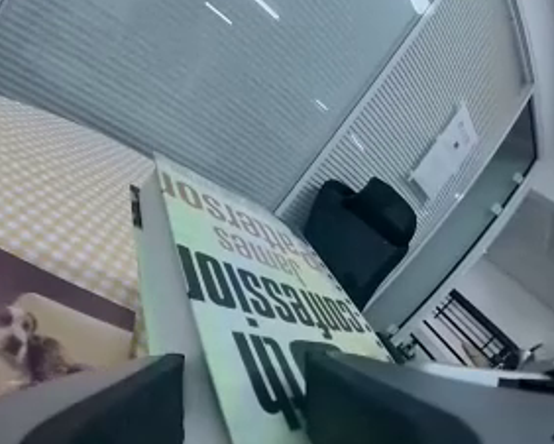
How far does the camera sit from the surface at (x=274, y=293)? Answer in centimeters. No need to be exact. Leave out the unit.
14
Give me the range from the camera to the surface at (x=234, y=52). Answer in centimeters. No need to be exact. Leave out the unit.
77
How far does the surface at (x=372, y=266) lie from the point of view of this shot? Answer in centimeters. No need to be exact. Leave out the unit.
125
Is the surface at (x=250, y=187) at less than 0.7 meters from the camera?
No
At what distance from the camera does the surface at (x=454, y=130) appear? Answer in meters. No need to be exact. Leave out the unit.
1.37
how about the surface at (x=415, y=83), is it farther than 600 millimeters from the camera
Yes
